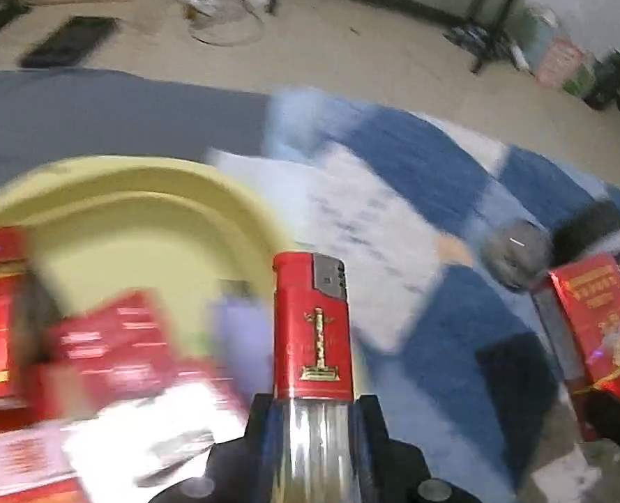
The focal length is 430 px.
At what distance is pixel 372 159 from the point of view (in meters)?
0.35

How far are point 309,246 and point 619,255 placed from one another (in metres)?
0.24

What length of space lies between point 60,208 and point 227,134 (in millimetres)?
147

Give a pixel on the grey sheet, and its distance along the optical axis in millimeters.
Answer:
(38, 120), 314 millimeters

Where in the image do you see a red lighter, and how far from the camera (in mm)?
(313, 329), 129 mm

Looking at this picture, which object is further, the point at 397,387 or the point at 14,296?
the point at 397,387

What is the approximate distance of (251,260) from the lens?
255 mm

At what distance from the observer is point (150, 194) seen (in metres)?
0.27

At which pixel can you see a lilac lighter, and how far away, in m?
(240, 329), 0.209 m

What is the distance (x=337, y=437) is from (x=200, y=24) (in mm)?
1629

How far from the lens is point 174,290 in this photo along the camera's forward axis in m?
0.26

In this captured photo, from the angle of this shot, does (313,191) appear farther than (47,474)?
Yes

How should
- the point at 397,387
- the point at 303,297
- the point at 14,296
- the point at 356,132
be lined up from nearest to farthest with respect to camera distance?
1. the point at 303,297
2. the point at 14,296
3. the point at 397,387
4. the point at 356,132

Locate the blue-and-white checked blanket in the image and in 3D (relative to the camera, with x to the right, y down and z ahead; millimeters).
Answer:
(428,168), at (101, -72, 354)

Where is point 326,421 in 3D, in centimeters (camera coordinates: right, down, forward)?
(0.5, 4.8, 11.4)

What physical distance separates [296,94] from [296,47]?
1.19 metres

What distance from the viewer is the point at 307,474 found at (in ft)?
0.35

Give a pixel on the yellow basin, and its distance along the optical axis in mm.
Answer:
(205, 189), 269 mm

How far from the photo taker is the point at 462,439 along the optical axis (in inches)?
9.57

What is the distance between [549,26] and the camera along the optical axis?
5.162 ft

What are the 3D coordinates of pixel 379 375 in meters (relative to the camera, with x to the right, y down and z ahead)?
(0.044, 0.076, 0.256)

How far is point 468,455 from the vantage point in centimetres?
23.8
